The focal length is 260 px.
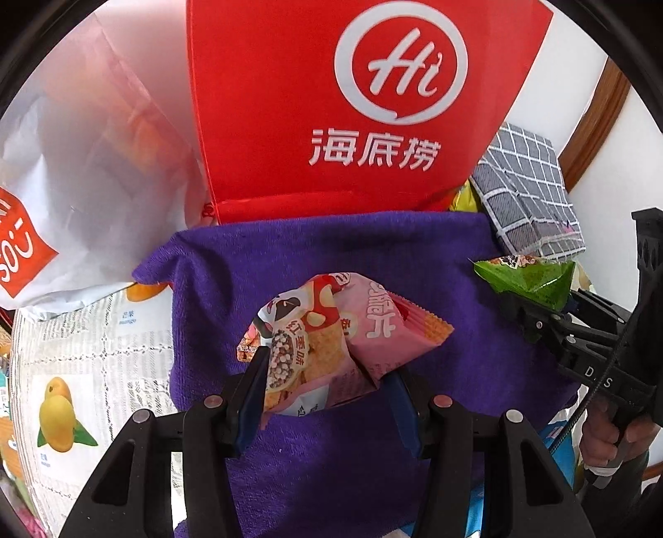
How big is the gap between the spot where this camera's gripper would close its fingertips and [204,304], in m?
0.082

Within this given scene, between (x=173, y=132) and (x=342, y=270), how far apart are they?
0.561 ft

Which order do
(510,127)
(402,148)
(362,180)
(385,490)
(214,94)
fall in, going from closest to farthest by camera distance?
1. (214,94)
2. (385,490)
3. (402,148)
4. (362,180)
5. (510,127)

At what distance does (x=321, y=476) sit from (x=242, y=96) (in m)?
0.212

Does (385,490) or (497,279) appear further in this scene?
(497,279)

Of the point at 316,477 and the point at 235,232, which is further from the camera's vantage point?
the point at 235,232

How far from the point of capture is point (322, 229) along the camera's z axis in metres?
0.182

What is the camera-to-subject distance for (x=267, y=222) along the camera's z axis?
171mm

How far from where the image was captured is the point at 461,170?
180 millimetres

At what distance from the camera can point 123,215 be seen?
113mm

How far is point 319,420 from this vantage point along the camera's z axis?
0.142 meters

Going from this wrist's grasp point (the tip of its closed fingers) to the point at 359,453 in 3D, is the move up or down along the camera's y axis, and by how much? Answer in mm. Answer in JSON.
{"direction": "down", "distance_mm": 68}

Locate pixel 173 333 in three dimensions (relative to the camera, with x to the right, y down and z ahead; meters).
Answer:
(-0.087, 0.026, 0.126)

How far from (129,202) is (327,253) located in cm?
14.8

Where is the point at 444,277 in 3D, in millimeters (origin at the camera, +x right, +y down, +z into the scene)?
(105, -10, 211)

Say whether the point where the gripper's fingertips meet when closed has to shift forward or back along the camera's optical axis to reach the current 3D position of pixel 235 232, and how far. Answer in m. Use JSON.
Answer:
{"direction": "forward", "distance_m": 0.033}

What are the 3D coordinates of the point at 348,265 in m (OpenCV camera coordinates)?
(0.017, -0.018, 0.199)

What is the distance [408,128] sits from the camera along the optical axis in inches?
5.30

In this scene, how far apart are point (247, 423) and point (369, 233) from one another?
0.539 ft

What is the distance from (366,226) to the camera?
0.192 meters

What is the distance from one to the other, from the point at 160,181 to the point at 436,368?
0.769 ft

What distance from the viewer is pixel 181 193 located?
0.516 feet

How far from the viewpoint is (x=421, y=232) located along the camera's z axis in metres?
0.210

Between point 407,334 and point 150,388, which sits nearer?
point 407,334

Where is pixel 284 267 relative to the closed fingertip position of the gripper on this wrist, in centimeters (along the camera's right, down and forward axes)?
(-3.1, -5.0, 5.6)

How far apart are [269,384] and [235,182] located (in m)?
0.124

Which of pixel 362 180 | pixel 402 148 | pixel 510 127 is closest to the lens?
pixel 402 148
